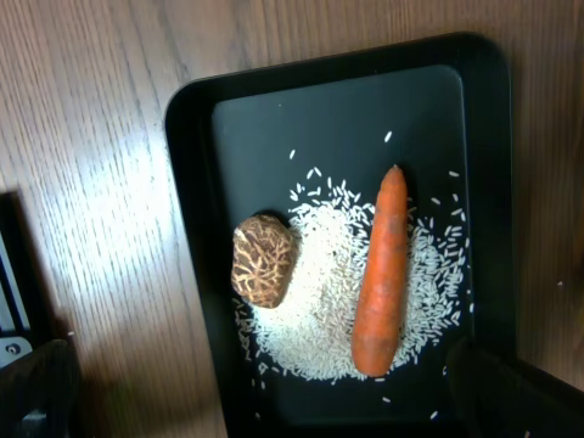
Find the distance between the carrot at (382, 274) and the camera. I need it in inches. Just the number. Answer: 9.9
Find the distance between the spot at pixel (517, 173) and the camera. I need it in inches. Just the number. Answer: 10.0
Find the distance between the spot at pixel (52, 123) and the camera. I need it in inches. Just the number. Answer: 10.6
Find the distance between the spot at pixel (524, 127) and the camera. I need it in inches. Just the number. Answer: 9.7
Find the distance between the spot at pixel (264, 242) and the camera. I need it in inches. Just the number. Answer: 9.9
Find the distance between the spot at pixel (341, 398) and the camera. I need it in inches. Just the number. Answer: 11.8
